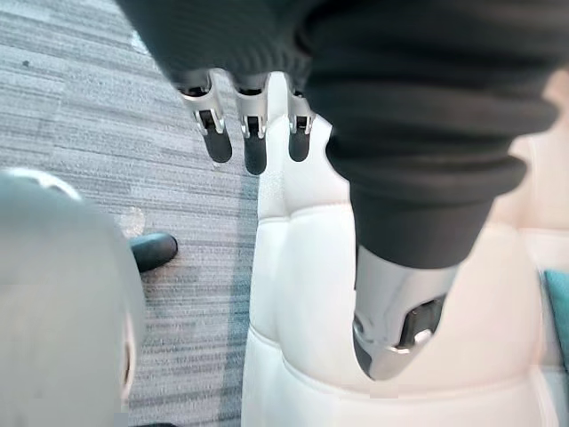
> Find the distance between the spot at (x=247, y=153) and the camera. Round it. Don't use digits.
Eighteen centimetres.
> How far does the spot at (x=132, y=85) sit from the spot at (x=364, y=345)? Round it. Don't use digits.
Seventy-three centimetres.
> Which is closer to where the photo was taken from, the spot at (x=100, y=122) or the spot at (x=388, y=240)?
The spot at (x=388, y=240).
> Could you estimate how far the spot at (x=553, y=397) is from the camera? Round it. Don't use digits.
Thirty-five centimetres.
> How far off is the spot at (x=364, y=345) from whoever took this picture? Round it. Don't use digits.
Nine centimetres.
